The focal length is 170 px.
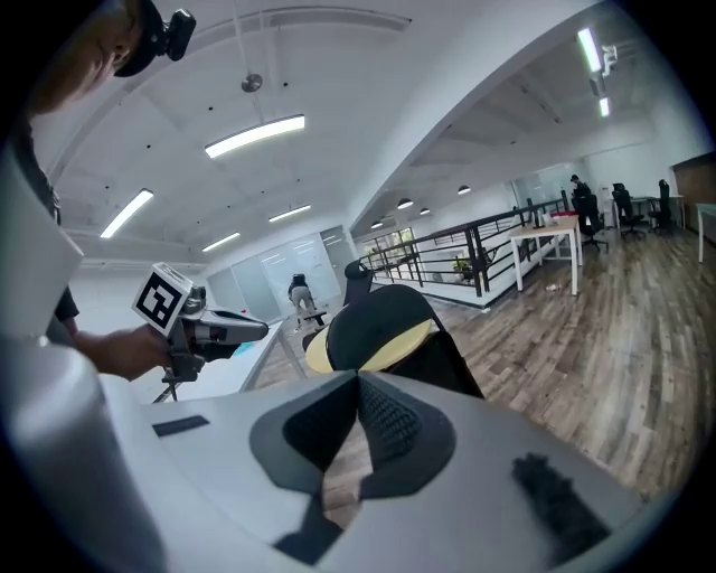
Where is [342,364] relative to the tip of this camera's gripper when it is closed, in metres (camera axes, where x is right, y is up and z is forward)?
(-0.048, -0.180, 0.362)

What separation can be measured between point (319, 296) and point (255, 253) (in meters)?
2.570

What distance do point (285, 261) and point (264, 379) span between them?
4104 millimetres

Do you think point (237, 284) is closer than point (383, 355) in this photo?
No

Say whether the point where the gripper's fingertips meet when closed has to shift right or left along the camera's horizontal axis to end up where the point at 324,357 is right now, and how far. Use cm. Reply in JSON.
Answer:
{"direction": "left", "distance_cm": 14.2}

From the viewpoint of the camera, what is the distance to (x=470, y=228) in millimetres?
1694

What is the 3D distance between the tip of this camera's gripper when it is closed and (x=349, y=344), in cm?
42.1

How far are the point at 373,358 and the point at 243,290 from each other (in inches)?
230.02

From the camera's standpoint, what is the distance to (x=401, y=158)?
6.863 feet

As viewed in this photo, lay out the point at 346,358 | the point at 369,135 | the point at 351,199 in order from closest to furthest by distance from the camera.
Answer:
the point at 346,358 → the point at 369,135 → the point at 351,199

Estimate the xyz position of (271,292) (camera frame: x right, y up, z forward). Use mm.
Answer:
(-2971, -227, 5128)

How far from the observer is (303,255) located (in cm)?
537.8

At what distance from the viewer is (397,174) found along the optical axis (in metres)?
2.502

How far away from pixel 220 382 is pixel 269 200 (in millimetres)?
5576

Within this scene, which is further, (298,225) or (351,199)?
(298,225)

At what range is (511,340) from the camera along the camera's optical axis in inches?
43.30

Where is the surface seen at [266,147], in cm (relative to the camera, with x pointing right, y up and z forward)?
(-187.4, 274.4, 249.5)

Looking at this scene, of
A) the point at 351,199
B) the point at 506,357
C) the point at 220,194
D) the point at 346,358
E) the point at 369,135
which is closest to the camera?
the point at 346,358

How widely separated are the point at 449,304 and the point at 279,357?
274.9cm

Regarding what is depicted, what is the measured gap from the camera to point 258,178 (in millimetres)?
3372

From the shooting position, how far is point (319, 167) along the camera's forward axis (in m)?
3.901

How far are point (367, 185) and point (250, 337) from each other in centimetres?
396.4

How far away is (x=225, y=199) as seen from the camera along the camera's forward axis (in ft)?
11.309

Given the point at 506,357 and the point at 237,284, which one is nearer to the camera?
the point at 506,357

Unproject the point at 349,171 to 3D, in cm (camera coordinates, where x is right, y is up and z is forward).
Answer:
(-31.9, 302.9, 395.1)

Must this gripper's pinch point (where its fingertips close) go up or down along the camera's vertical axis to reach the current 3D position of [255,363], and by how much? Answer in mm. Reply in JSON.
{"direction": "down", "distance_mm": 313}

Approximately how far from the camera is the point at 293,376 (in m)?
1.811
